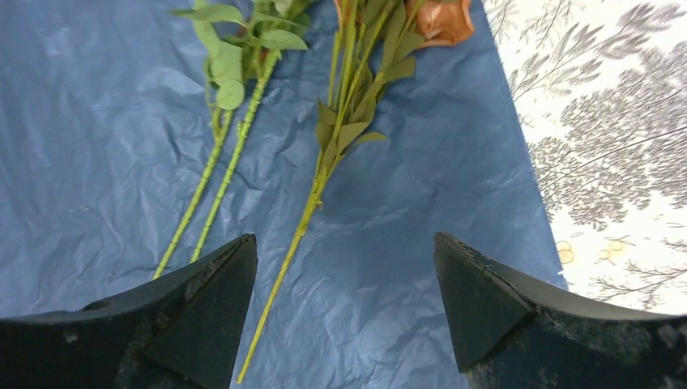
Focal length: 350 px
Question: Checking: how far is the point at [292, 160] from my camera right now, in metres? A rough figure will do.
Answer: 0.27m

Question: Estimate the distance from the camera to the point at [174, 207]. Give it in metres. A rough figure will do.
Answer: 0.30m

Question: Quick check: how far is the point at [101, 195] from the point at [572, 103], in metres? A rough figure will do.
Answer: 0.37m

Question: Range to the point at [326, 135], in metres? A rough figure will do.
Answer: 0.24m

Question: camera to the point at [101, 195] distance pls
Give it in metres. A rough figure will do.
Answer: 0.30m

Question: Estimate the camera's range to the point at [283, 26]. Give it in metres. A rough figure will do.
Answer: 0.24m

Question: Which is closer: the point at [572, 103], the point at [326, 51]?
Answer: The point at [572, 103]

Question: Please give distance of the point at [292, 160] from the point at [283, 26]. Give it in metres. A rough figure will do.
Answer: 0.09m

